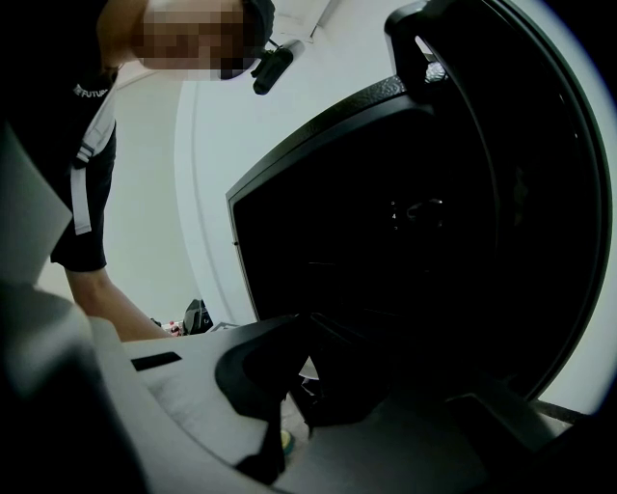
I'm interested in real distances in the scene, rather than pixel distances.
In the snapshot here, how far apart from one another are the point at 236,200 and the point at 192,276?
659 mm

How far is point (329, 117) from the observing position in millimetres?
104

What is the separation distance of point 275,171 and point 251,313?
70.2 centimetres

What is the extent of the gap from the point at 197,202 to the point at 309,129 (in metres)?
0.675

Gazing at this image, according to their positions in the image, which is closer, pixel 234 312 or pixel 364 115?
pixel 364 115

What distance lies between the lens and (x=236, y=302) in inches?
25.02

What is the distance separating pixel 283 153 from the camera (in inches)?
5.90

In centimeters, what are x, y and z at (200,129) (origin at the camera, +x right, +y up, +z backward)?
(-56.0, 58.6, -51.8)

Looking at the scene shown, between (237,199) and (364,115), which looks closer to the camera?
(364,115)

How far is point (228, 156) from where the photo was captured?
585 mm

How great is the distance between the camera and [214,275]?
0.595 meters

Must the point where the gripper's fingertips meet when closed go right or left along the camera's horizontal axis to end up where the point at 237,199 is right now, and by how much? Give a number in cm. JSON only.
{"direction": "left", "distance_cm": 12.5}

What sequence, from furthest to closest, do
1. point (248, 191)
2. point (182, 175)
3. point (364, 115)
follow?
point (182, 175), point (248, 191), point (364, 115)

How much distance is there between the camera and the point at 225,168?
586mm

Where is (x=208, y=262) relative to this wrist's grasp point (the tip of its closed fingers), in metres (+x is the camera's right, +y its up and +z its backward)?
(-0.455, -0.029, -0.477)

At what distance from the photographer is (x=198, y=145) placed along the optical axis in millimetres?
526

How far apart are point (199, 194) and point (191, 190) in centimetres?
4.4

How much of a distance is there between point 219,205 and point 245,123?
45.2 centimetres

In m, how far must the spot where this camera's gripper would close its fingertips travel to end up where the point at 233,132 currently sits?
0.865

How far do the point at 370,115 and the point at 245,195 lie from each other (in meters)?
0.208

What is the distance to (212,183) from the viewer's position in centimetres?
57.1

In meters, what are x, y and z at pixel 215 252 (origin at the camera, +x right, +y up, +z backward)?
(-0.430, -0.034, -0.593)

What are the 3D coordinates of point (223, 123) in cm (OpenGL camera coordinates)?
(-45.1, 63.2, -55.6)

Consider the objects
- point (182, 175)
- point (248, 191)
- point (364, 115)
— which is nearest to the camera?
point (364, 115)

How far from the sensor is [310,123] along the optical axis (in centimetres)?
11.7

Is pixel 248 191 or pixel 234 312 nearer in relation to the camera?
pixel 248 191

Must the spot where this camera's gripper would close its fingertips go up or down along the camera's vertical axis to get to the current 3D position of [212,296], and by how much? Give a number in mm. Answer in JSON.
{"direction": "down", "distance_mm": 194}
